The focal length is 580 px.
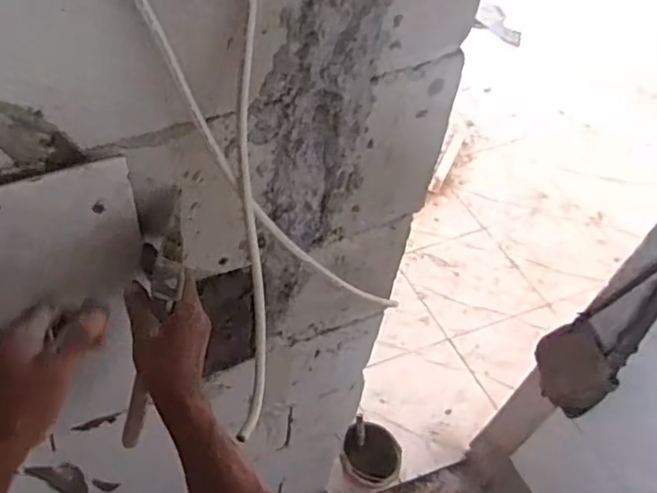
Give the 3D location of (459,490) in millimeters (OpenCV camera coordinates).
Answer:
(499, 953, 2241)

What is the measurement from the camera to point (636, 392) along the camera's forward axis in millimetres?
1482

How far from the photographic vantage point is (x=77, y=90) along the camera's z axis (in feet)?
1.353

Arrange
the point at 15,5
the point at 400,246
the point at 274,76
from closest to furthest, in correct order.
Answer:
the point at 15,5, the point at 274,76, the point at 400,246

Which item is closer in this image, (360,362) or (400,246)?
(400,246)

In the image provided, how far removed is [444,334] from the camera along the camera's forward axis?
2718mm

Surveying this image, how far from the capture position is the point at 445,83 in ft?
1.909

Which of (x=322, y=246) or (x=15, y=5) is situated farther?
(x=322, y=246)

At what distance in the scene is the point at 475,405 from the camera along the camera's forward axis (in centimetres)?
248.4

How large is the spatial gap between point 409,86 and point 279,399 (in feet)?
1.849

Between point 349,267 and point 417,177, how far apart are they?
0.143 metres

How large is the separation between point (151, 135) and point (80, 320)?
0.163m

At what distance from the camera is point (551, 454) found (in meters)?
1.804

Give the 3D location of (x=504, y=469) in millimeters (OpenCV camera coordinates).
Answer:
(614, 799, 2097)

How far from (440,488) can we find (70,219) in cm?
213.7

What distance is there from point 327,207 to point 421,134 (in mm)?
113

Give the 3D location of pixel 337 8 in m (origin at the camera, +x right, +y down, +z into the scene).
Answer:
(0.001, -0.171, 0.468)

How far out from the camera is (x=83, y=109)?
1.390ft

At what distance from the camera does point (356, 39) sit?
496 mm

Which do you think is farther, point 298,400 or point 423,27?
point 298,400

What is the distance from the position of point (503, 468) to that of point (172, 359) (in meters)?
1.932

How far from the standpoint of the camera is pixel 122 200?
1.545ft

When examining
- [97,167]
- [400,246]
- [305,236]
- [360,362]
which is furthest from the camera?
[360,362]
